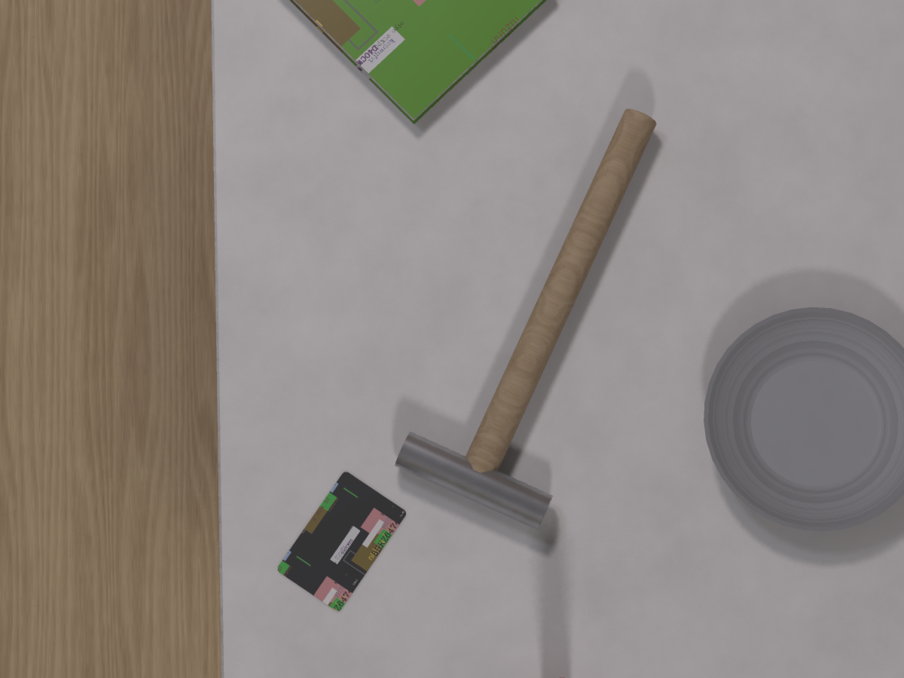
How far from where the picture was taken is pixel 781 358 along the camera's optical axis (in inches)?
92.06

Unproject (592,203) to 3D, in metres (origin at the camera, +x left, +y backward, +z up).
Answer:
(-0.100, -2.343, 0.097)

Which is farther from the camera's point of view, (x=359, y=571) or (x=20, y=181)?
(x=20, y=181)

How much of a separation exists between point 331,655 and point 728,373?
0.343 meters

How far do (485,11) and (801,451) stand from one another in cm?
39.1

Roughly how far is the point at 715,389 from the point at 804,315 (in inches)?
3.27

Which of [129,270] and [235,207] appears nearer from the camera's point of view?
[235,207]

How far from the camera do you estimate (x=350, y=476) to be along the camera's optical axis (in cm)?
232.6

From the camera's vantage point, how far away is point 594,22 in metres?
2.396

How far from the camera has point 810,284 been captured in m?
2.357

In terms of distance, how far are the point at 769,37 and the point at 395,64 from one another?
0.899 ft

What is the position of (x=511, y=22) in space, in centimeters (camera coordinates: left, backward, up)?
(-4.3, -237.9, 22.9)

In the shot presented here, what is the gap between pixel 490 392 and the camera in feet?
7.676

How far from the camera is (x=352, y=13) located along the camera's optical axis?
2.380 metres

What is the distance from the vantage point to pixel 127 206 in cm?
311.7

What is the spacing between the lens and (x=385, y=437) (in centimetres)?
233.3
